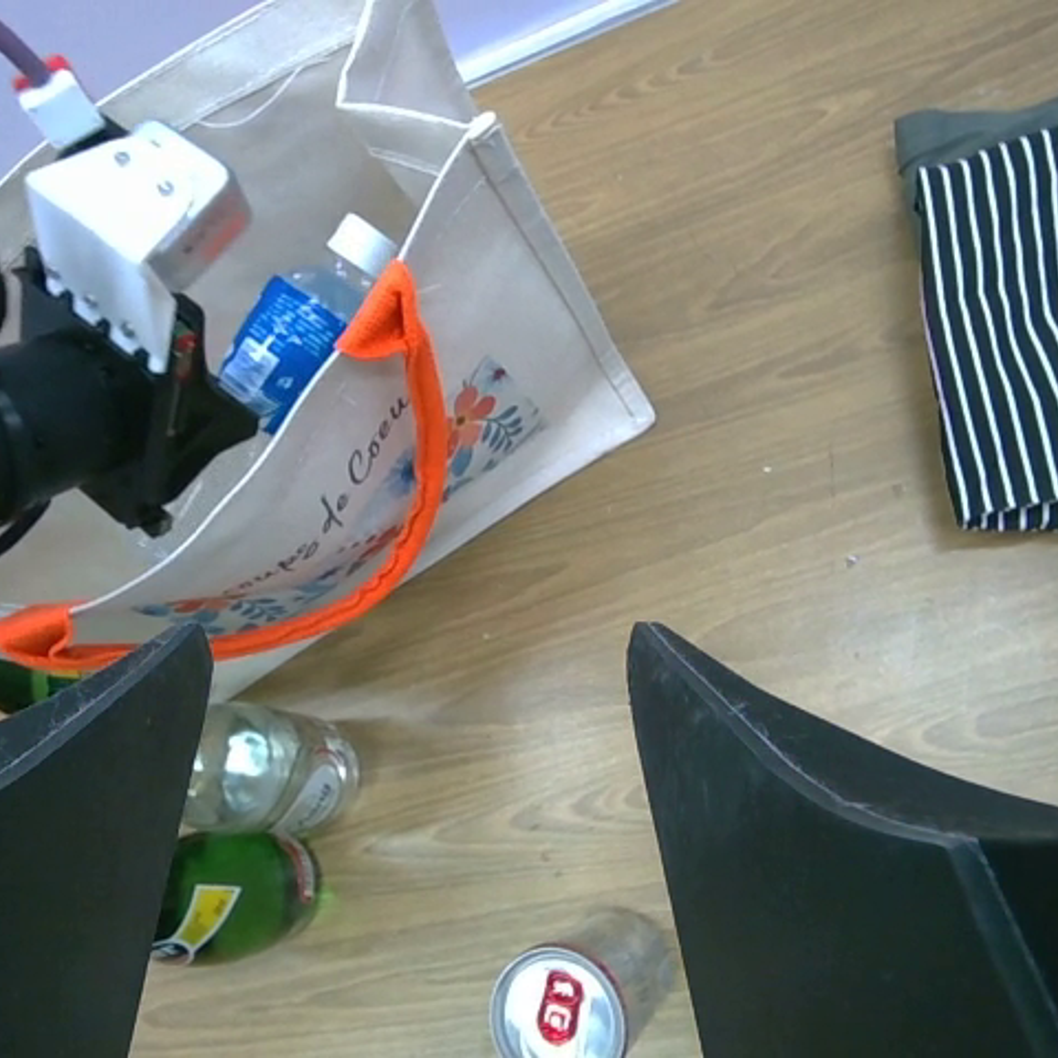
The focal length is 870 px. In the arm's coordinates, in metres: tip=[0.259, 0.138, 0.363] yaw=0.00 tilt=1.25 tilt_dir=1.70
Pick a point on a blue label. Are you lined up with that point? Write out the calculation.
Blue label: pixel (283, 342)
Spot straight below the gripper: (686, 783)
Error right in the picture ≈ -0.146 m
Error up in the picture ≈ 0.200 m
Picture right, in the arm's axes = (cos(yaw), sin(yaw)) = (cos(0.00), sin(0.00)) = (1.000, 0.000)
Picture up, in the arm's axes = (-sin(yaw), cos(yaw)) = (0.000, 1.000)
Move = error right × picture right + error up × picture up = -0.146 × (1.000, 0.000) + 0.200 × (0.000, 1.000) = (-0.146, 0.200) m
Target = tip + move = (0.259, 0.138) + (-0.146, 0.200) = (0.113, 0.338) m
Length of the move = √((-0.146)² + 0.200²) = 0.248 m
Lined up (within 0.02 m)? 0.248 ≥ 0.02, so no
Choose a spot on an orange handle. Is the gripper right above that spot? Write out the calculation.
Orange handle: pixel (34, 638)
Spot straight below the gripper: (686, 783)
Error right in the picture ≈ -0.201 m
Error up in the picture ≈ 0.044 m
Picture right, in the arm's axes = (cos(yaw), sin(yaw)) = (cos(0.00), sin(0.00)) = (1.000, 0.000)
Picture up, in the arm's axes = (-sin(yaw), cos(yaw)) = (0.000, 1.000)
Move = error right × picture right + error up × picture up = -0.201 × (1.000, 0.000) + 0.044 × (0.000, 1.000) = (-0.201, 0.044) m
Target = tip + move = (0.259, 0.138) + (-0.201, 0.044) = (0.058, 0.182) m
Length of the move = √((-0.201)² + 0.044²) = 0.206 m
Lined up (within 0.02 m)? 0.206 ≥ 0.02, so no
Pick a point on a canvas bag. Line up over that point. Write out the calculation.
Canvas bag: pixel (294, 567)
Spot straight below the gripper: (686, 783)
Error right in the picture ≈ -0.137 m
Error up in the picture ≈ 0.087 m
Picture right, in the arm's axes = (cos(yaw), sin(yaw)) = (cos(0.00), sin(0.00)) = (1.000, 0.000)
Picture up, in the arm's axes = (-sin(yaw), cos(yaw)) = (0.000, 1.000)
Move = error right × picture right + error up × picture up = -0.137 × (1.000, 0.000) + 0.087 × (0.000, 1.000) = (-0.137, 0.087) m
Target = tip + move = (0.259, 0.138) + (-0.137, 0.087) = (0.122, 0.225) m
Length of the move = √((-0.137)² + 0.087²) = 0.162 m
Lined up before the move (within 0.02 m)? 0.162 ≥ 0.02, so no
